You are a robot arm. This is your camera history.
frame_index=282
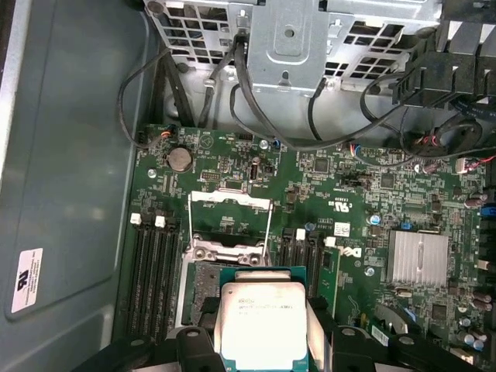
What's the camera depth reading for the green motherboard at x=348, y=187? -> The depth is 26.5 centimeters.
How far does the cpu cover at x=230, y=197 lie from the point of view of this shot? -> The depth is 26.5 centimeters.
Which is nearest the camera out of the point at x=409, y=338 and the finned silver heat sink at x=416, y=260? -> the point at x=409, y=338
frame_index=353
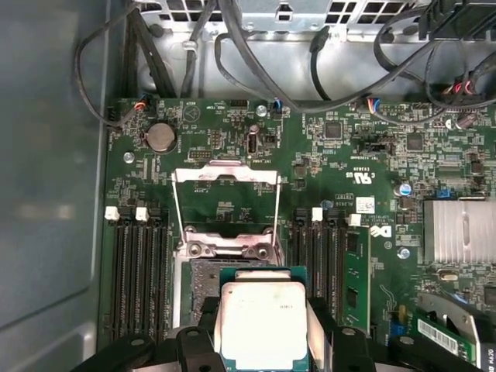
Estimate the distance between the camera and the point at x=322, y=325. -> That's 11.7 centimeters.
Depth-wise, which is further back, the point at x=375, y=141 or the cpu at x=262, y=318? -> The point at x=375, y=141, I'd say.
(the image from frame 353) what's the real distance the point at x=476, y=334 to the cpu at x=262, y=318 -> About 10.0 centimeters, straight-line.
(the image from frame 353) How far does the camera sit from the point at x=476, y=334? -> It's 14.2 centimeters away.
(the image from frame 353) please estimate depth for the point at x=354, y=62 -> Somewhere near 23.6 centimeters.
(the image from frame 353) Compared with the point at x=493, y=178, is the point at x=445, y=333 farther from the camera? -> No.
